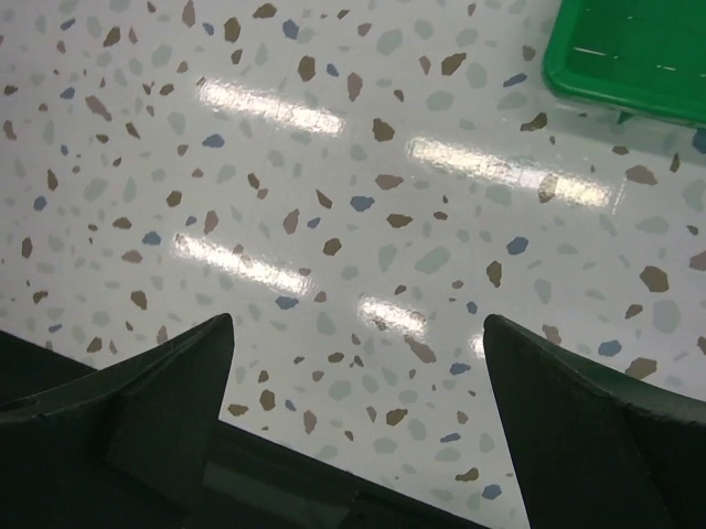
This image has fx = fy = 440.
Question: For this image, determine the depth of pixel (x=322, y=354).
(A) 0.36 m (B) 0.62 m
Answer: (A) 0.36 m

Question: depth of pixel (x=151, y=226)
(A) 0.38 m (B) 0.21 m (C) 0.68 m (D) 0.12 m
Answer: (A) 0.38 m

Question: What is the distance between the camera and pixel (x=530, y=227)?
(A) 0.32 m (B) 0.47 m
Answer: (A) 0.32 m

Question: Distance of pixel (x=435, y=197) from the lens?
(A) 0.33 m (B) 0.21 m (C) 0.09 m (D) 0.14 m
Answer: (A) 0.33 m

